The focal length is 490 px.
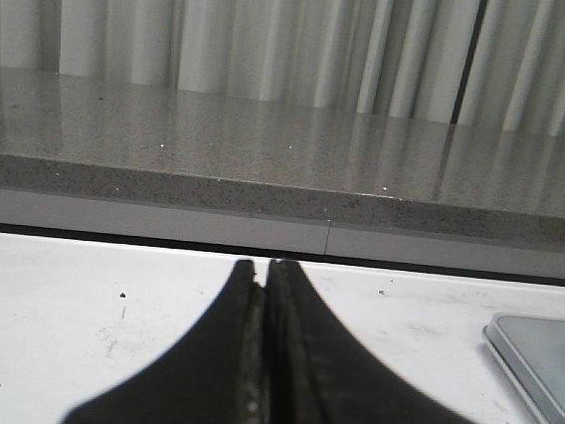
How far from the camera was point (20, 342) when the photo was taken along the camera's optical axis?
1.318ft

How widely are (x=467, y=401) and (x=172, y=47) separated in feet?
3.287

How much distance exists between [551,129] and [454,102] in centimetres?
26.5

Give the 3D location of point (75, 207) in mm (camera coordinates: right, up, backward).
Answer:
(-245, 5, -575)

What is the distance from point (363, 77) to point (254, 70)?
0.869ft

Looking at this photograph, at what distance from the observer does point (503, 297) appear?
595 mm

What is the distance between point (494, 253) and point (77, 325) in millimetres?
491

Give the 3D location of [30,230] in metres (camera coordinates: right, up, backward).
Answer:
(-0.302, -0.022, -0.584)

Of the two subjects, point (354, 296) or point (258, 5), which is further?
point (258, 5)

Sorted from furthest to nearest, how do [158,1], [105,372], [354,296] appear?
[158,1]
[354,296]
[105,372]

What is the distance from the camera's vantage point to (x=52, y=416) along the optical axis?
339mm

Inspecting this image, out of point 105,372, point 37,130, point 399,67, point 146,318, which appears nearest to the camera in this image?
point 105,372

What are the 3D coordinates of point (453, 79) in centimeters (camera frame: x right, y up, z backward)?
(41.2, 32.1, -117.6)

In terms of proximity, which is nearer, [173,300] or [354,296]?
[173,300]

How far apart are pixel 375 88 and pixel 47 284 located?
91.5 cm

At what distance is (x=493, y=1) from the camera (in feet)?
3.669

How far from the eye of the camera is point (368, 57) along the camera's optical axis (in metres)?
1.145

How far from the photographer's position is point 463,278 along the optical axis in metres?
0.629

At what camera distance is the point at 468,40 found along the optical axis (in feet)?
3.754

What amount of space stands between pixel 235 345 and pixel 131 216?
53.2 centimetres

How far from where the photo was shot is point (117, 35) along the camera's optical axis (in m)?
1.113

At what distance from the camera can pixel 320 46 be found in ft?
3.710

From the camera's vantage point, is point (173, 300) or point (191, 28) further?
point (191, 28)
